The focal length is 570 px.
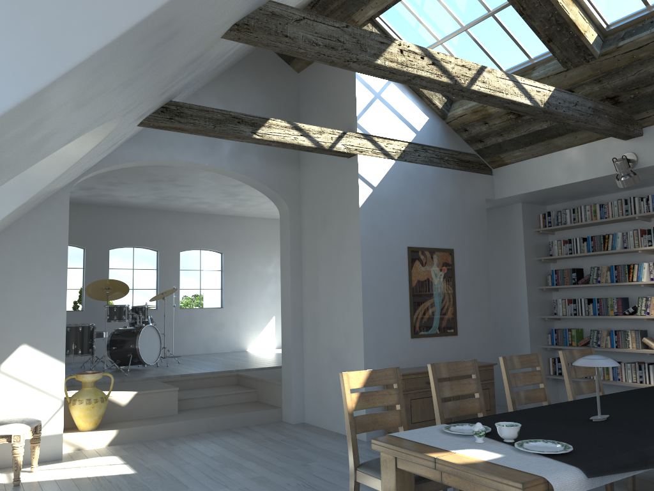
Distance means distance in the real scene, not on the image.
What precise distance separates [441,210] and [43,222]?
4414 mm

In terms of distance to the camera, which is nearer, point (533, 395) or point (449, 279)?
point (533, 395)

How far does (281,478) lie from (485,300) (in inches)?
142

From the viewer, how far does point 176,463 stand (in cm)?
528

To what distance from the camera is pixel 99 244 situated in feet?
35.5

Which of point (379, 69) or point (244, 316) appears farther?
point (244, 316)

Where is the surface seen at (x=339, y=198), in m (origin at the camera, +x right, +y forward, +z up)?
(0.14, 6.56, 0.54)

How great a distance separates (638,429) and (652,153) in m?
3.79

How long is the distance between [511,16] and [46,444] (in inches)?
246

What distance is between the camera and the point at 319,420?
673 cm

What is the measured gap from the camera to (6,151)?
7.03ft

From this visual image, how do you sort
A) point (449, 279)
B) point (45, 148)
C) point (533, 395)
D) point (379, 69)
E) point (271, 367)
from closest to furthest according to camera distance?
point (45, 148)
point (379, 69)
point (533, 395)
point (449, 279)
point (271, 367)

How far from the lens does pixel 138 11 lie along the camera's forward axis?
1.75 metres

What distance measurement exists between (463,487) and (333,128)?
4963 mm

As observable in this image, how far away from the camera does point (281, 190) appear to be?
7173 mm

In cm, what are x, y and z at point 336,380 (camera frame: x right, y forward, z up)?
(11, 647, -154)

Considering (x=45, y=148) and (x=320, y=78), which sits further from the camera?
(x=320, y=78)

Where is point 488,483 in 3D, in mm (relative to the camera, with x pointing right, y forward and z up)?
(646, 2270, -953)

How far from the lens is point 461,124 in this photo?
7.01m

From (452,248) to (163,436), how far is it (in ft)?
13.2

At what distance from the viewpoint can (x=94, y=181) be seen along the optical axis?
8.90m

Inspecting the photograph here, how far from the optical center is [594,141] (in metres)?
6.30

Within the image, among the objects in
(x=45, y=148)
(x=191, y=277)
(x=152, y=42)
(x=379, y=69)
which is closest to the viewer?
(x=152, y=42)
